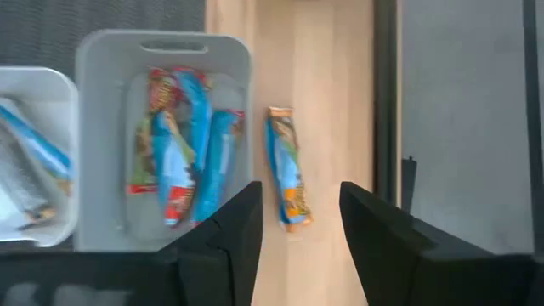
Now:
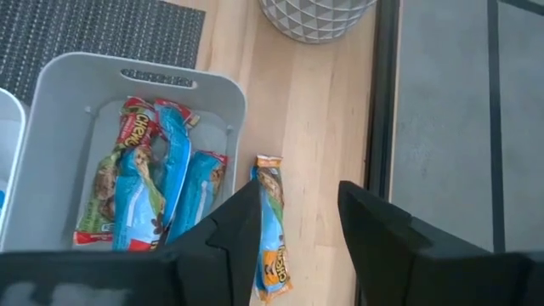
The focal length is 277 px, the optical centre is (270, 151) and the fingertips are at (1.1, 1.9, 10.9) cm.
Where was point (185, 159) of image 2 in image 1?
[207, 117]
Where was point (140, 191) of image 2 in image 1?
[173, 146]
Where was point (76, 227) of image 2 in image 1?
[127, 180]
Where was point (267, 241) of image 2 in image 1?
[285, 181]
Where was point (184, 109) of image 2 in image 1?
[199, 73]
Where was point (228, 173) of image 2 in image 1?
[245, 125]
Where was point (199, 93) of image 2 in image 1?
[210, 57]
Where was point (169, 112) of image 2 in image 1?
[187, 77]
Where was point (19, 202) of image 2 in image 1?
[83, 166]
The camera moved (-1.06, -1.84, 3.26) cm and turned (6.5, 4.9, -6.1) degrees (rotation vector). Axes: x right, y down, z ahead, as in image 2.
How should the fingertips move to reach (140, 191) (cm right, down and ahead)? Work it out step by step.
In image 1: (173, 146)
Lens distortion: small
With the camera's turn undone = (173, 146) rotated by (-6.5, -4.9, 6.1) degrees = (145, 166)
Parallax in y = 166 - 191 = -25 px
Pixels from centre = 166 - 151 = 15 px
Depth = (focal length * move down - pixels from centre * move ahead) / parallax = (277 * (-1.84) - 15 * 3.26) / (-25) = (-509.68 - 48.9) / (-25) = -558.58 / (-25) = 22.3 cm
Right of the camera = (x - centre x) * depth / focal length = (140 - 270) * 22.3 / 277 = -10.5 cm
Down from the camera = (y - centre y) * depth / focal length = (191 - 151) * 22.3 / 277 = 3.2 cm
Offset = (right, down, depth) - fingertips = (-10.5, 3.2, 22.3) - (1.1, 1.9, 10.9) = (-11.6, 1.3, 11.4) cm
Between the fingers? no
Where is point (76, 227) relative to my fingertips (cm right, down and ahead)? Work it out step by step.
In image 1: (127, 180)
Lens distortion: small
With the camera's turn undone = (127, 180) rotated by (-6.5, -4.9, 6.1) degrees = (89, 197)
Parallax in y = 197 - 227 = -30 px
Pixels from centre = 197 - 151 = 46 px
Depth = (focal length * move down - pixels from centre * move ahead) / parallax = (277 * (-1.84) - 46 * 3.26) / (-30) = (-509.68 - 149.96) / (-30) = -659.64 / (-30) = 22.0 cm
Right of the camera ≈ -15.6 cm
Down from the camera ≈ 6.1 cm
Offset = (right, down, depth) - fingertips = (-15.6, 6.1, 22.0) - (1.1, 1.9, 10.9) = (-16.7, 4.2, 11.1) cm
Between the fingers? no
